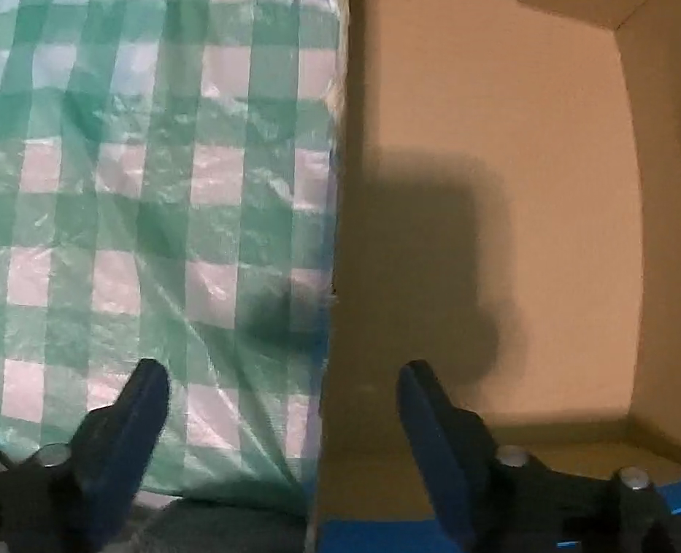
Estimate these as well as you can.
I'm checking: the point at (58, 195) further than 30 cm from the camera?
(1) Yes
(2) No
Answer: 2
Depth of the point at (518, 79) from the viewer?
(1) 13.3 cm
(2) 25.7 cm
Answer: 2
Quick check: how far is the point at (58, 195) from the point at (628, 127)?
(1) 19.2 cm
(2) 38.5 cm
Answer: 2
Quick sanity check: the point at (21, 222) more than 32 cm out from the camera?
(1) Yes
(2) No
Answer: 2
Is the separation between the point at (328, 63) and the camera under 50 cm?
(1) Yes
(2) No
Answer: 1
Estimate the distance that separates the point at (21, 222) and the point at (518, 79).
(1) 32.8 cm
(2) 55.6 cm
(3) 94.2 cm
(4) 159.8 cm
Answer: 1
